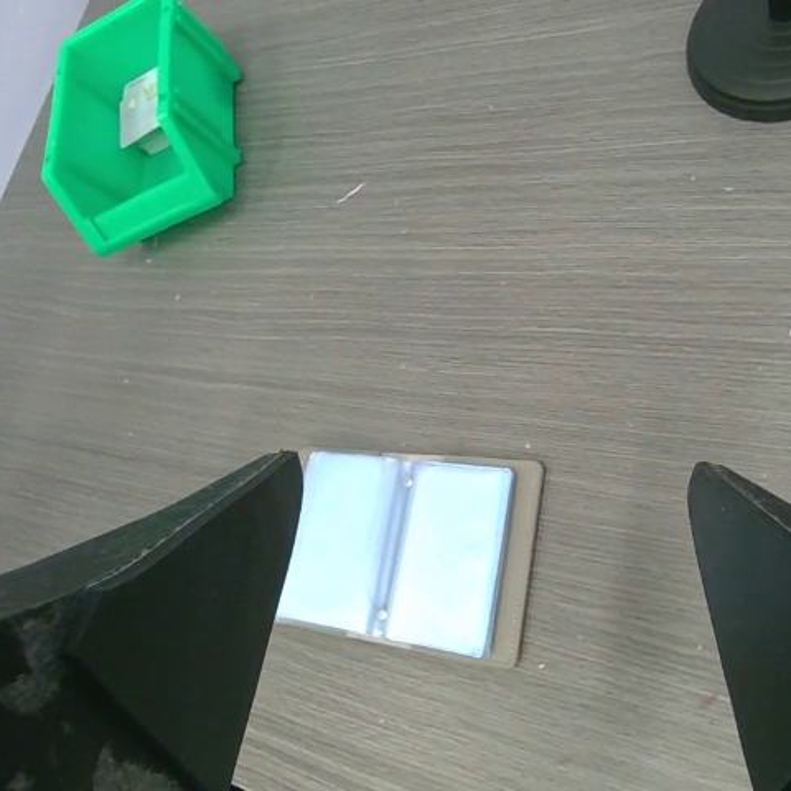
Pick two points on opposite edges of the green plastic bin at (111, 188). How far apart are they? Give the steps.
True size ≈ 16.3 cm
Edge pixels: (44, 162), (239, 73)
Size in pixels = √((239 − 44)² + (162 − 73)²) = 214 px
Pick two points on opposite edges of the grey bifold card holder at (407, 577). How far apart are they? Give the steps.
True size ≈ 10.1 cm
Edge pixels: (397, 644), (423, 455)
Size in pixels = √((423 − 397)² + (644 − 455)²) = 191 px
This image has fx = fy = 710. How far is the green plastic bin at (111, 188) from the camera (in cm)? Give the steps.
Distance = focal length × true size ÷ size in pixels = 710 × 16.3 ÷ 214 = 54.1 cm
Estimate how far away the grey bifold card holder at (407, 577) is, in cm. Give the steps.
Distance = focal length × true size ÷ size in pixels = 710 × 10.1 ÷ 191 = 37.5 cm
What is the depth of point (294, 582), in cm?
40.3
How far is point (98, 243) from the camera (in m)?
0.535
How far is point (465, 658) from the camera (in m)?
0.361
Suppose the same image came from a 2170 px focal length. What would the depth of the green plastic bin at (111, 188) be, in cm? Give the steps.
Distance = focal length × true size ÷ size in pixels = 2170 × 16.3 ÷ 214 = 165.3 cm
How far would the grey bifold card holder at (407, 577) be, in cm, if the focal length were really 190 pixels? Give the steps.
Distance = focal length × true size ÷ size in pixels = 190 × 10.1 ÷ 191 = 10.0 cm
